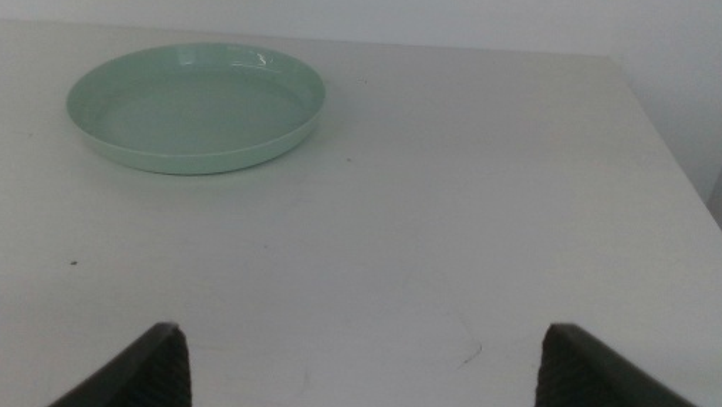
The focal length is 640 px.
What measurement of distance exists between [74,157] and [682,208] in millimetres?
392

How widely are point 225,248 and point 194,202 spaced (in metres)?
0.05

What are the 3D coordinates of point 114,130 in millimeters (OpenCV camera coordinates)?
(-173, -51, 446)

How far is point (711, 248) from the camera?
1.258ft

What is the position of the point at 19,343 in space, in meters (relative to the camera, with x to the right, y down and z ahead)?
(-0.157, 0.064, 0.292)

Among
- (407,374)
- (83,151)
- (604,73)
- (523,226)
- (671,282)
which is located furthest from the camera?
(604,73)

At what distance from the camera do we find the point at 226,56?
0.53m

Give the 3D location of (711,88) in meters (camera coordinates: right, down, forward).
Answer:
(0.331, -0.109, 0.625)

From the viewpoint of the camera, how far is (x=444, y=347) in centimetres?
30.8

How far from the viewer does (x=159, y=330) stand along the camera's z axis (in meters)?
0.11

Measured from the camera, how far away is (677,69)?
0.62 metres

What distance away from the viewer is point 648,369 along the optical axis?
0.31 metres

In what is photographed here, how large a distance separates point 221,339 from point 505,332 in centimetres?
13.7

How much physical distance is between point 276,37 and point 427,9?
14.4 cm

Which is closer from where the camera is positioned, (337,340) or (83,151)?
(337,340)

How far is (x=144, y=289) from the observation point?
12.84 inches

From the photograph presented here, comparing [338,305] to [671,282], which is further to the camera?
[671,282]

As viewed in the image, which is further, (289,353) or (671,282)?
(671,282)

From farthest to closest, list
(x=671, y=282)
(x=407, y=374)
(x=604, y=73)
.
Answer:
1. (x=604, y=73)
2. (x=671, y=282)
3. (x=407, y=374)

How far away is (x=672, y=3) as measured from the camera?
58.4 centimetres

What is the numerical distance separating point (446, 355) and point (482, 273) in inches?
2.50

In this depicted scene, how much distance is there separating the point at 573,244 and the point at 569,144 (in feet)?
0.39

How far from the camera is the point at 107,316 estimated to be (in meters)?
0.31
